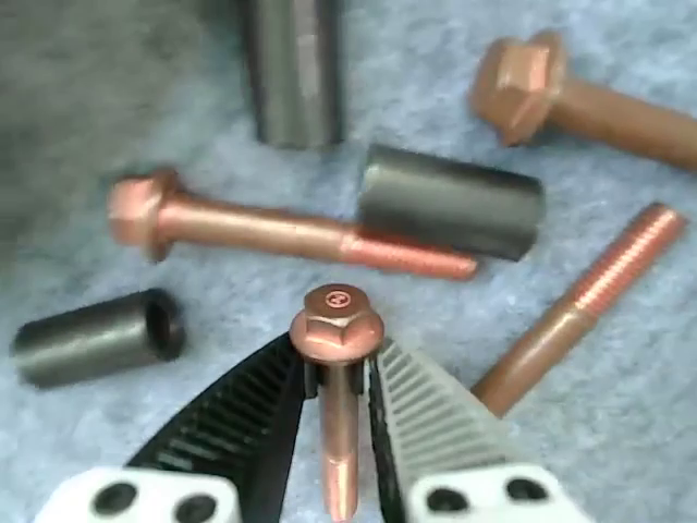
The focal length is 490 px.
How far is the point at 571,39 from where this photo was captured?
91 mm

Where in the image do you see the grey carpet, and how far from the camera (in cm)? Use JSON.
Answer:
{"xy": [609, 435], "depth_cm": 13.6}

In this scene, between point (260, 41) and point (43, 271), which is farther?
point (43, 271)

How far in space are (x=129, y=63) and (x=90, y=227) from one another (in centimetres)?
3.6

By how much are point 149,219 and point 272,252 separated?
0.024m

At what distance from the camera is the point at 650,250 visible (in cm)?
10.4

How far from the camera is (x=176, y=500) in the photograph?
6.8 cm

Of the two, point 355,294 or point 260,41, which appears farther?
point 355,294

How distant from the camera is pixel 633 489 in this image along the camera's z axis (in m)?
0.147

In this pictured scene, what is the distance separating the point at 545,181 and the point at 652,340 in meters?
0.054

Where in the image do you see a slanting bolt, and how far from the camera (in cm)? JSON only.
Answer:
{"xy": [576, 312], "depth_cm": 11.2}

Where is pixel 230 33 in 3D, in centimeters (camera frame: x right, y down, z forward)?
(-2.0, -4.0, 8.8)

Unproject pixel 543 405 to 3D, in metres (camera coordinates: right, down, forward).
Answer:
(0.054, 0.040, 0.132)

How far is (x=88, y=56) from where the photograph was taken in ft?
0.293

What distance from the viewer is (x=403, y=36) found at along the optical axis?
0.090 meters

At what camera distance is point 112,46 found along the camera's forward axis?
0.291 feet

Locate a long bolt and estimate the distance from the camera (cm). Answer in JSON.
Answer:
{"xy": [251, 227], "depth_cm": 9.7}

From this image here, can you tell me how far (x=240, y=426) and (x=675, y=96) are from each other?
105 millimetres

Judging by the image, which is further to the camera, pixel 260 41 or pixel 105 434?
pixel 105 434

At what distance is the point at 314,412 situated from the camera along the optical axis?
126 mm
